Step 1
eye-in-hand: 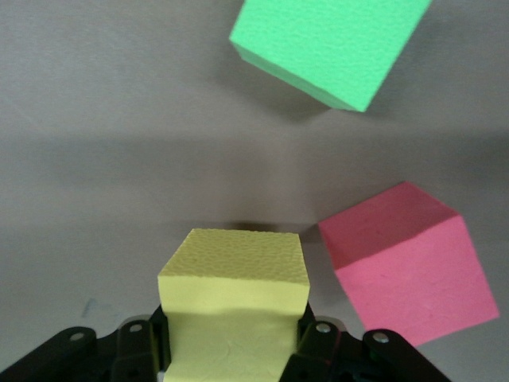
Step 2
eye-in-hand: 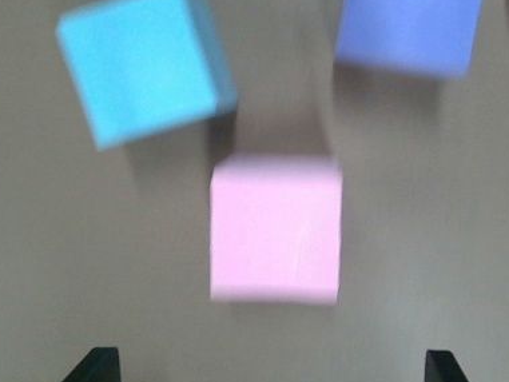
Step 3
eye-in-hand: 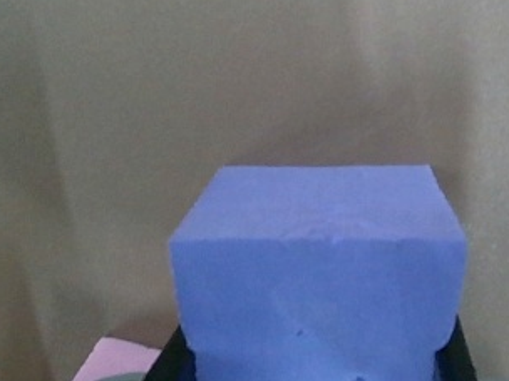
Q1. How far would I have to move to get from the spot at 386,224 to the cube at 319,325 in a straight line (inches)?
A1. 0.9 inches or so.

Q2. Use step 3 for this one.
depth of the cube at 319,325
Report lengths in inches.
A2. Its depth is about 5.2 inches.

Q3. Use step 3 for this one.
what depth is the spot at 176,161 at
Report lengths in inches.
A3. Roughly 7.6 inches.

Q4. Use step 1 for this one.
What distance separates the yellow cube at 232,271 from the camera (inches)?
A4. I'd say 5.1 inches.

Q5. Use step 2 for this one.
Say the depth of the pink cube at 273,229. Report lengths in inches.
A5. Maybe 9.9 inches.

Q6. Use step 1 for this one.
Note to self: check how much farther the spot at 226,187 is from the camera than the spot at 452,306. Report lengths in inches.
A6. About 2.0 inches.

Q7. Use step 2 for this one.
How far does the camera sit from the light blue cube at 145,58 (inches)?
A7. Its depth is about 9.5 inches.

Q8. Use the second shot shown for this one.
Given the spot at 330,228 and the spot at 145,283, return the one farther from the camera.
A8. The spot at 145,283 sits farther back.

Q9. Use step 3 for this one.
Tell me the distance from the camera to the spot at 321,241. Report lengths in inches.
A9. Close to 5.0 inches.

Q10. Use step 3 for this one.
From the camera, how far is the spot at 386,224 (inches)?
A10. 5.2 inches or so.

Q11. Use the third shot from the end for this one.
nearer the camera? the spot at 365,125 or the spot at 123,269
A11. the spot at 365,125

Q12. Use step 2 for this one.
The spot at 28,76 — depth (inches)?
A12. Approximately 12.3 inches.

